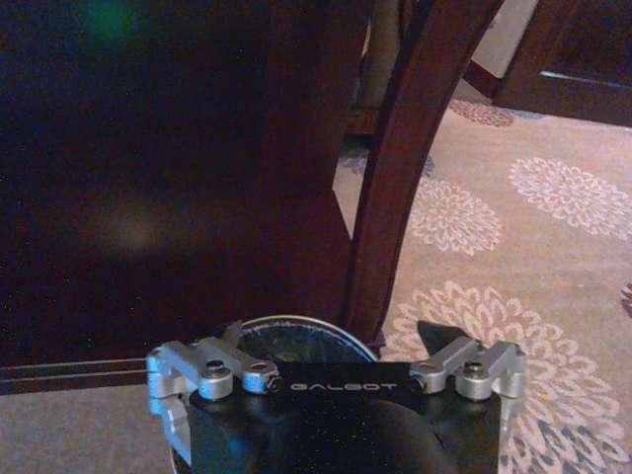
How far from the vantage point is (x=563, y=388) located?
69.1 cm

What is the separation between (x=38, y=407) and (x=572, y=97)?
83.97 inches

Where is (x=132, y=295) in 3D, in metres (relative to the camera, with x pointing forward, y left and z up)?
(0.632, 0.294, -0.092)

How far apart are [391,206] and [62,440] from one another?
1.791ft

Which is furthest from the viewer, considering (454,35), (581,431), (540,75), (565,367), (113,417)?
(540,75)

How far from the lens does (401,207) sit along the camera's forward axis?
474mm

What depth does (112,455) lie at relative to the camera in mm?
521

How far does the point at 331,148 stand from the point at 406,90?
51.5 centimetres

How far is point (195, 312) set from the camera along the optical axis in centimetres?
63.5

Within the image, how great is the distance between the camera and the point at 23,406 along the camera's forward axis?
1.805 feet

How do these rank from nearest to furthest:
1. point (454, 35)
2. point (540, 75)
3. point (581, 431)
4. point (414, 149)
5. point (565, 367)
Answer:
point (454, 35) → point (414, 149) → point (581, 431) → point (565, 367) → point (540, 75)

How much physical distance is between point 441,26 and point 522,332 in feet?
2.161

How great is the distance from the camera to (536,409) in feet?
2.134

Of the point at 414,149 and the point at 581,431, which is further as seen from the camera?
the point at 581,431

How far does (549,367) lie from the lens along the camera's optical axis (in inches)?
28.48

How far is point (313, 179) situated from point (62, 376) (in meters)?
0.622

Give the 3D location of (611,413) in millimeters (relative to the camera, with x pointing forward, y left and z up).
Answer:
(670, -523, -303)

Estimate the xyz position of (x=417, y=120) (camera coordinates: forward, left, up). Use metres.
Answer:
(0.401, -0.110, 0.124)

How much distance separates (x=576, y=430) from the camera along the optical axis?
0.634 m

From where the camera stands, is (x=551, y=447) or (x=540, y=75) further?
(x=540, y=75)

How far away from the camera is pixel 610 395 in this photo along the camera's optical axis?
69.9 centimetres

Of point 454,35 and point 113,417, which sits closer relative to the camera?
point 454,35

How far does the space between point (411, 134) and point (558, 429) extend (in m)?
0.564
